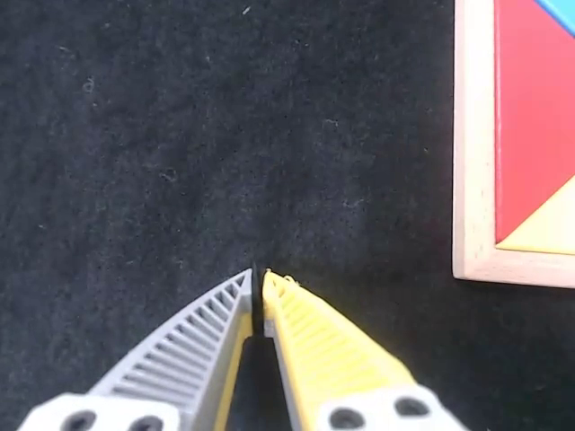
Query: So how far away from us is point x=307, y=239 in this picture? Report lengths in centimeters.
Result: It's about 13.8 cm away.
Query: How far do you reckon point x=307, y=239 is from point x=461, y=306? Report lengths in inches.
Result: Best guess: 2.1 in.
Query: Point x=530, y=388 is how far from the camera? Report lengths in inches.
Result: About 5.1 in.
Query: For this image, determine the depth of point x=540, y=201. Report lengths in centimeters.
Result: Approximately 13.2 cm.
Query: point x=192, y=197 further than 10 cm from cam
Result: Yes
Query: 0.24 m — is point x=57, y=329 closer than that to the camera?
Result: Yes
